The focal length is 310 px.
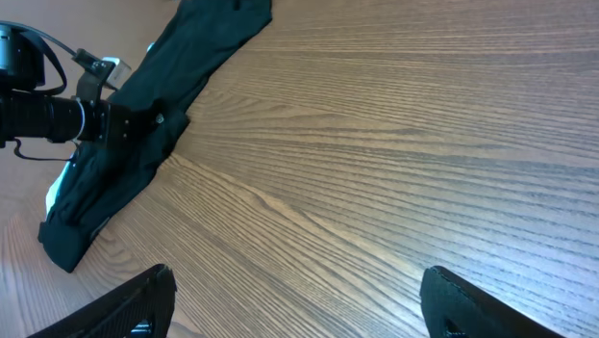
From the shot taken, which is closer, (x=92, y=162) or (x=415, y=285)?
(x=415, y=285)

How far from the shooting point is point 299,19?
496 mm

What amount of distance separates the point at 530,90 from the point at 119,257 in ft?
1.78

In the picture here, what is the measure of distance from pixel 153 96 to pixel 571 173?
0.62m

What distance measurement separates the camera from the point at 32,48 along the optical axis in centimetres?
36.7

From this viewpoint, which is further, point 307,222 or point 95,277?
point 95,277

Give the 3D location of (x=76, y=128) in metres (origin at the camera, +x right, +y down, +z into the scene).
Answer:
(-0.301, -0.054, 0.415)

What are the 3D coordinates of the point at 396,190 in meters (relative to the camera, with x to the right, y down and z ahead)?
(0.091, 0.020, 0.292)

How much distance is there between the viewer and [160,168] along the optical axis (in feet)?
1.68

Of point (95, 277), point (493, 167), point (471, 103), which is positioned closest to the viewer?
point (493, 167)

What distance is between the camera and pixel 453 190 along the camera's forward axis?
26.7 centimetres

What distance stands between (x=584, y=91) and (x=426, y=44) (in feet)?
0.50

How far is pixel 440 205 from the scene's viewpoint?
26.7cm

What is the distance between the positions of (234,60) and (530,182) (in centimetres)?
46.5

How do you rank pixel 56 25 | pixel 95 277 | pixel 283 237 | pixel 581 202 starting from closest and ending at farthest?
1. pixel 581 202
2. pixel 283 237
3. pixel 95 277
4. pixel 56 25

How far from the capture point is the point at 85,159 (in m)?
0.56

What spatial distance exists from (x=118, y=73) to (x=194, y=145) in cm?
14.8

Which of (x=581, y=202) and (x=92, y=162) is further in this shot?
(x=92, y=162)

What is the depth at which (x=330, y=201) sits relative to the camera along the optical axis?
1.059 feet

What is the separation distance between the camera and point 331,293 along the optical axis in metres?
0.28

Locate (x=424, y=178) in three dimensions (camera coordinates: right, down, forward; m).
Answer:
(0.113, 0.009, 0.284)

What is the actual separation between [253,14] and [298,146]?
1.057ft

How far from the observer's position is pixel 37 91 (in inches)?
15.22
